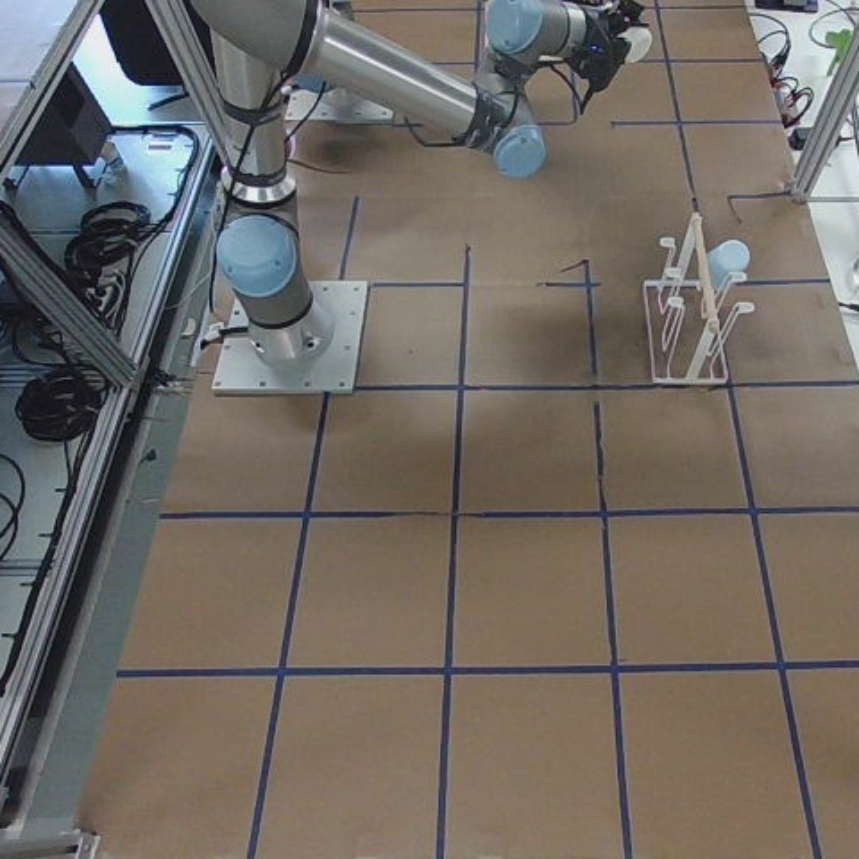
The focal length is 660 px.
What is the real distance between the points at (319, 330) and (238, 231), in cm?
21.2
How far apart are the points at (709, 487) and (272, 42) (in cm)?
86.4
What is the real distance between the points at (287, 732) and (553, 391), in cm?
67.0
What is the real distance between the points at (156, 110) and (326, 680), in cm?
286.0
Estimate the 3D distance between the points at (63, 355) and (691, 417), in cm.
183.3
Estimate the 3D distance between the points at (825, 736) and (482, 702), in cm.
47.0
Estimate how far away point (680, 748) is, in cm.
89.3
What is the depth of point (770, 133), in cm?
151.2
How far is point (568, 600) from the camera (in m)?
0.99
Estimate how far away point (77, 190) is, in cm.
235.6
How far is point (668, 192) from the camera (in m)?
1.42
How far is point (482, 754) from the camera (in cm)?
89.0
